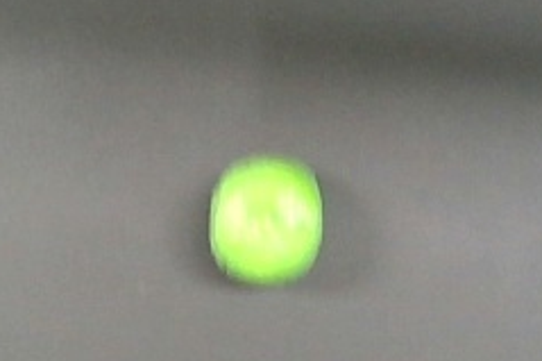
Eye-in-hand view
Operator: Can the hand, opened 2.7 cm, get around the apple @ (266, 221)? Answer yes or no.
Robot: no
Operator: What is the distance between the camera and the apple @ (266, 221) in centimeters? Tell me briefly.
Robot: It's 48.8 cm away.
